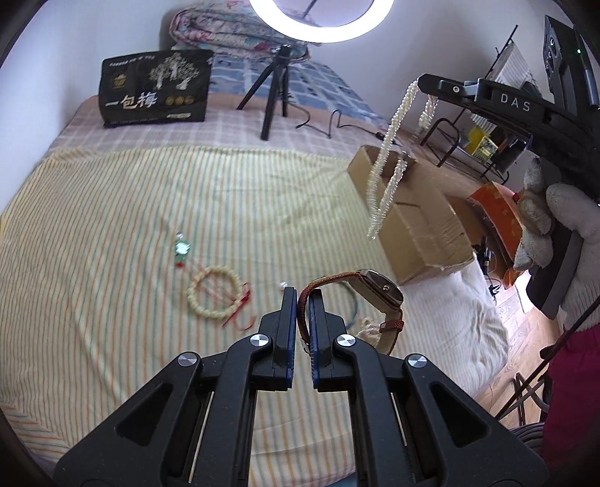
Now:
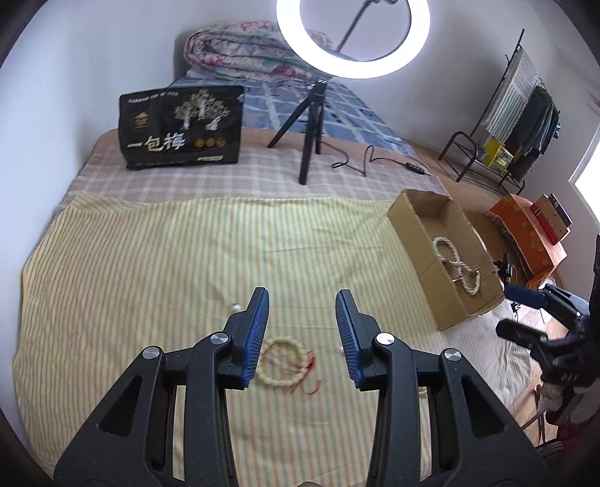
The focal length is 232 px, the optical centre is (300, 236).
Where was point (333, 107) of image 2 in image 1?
[311, 82]
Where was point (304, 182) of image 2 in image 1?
[266, 138]
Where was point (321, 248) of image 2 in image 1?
[271, 191]
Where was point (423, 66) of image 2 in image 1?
[410, 53]
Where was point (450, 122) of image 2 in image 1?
[434, 109]
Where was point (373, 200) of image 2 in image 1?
[334, 157]
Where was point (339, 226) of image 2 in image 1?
[294, 175]
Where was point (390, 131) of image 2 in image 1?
[366, 107]
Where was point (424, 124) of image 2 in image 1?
[407, 109]
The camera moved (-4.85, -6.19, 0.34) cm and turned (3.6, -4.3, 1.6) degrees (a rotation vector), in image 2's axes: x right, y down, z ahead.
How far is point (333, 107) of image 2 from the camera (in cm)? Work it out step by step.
Same point in image 1: (311, 82)
Lens distortion: too large to triangulate
Depth ≈ 87.6 cm
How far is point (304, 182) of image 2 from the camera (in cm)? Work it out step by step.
Same point in image 1: (266, 138)
Lens distortion: too large to triangulate
Depth ≈ 43.9 cm
